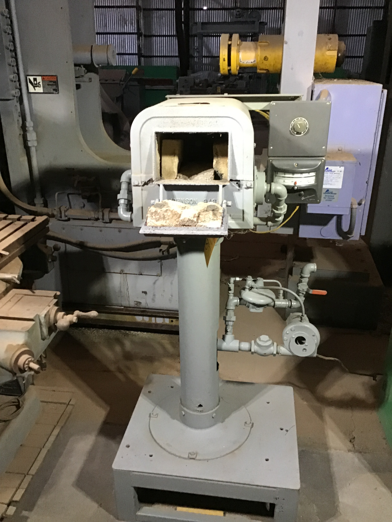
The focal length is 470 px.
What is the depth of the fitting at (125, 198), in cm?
145.3
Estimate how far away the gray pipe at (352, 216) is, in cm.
307.7
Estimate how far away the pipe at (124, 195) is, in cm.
145.3
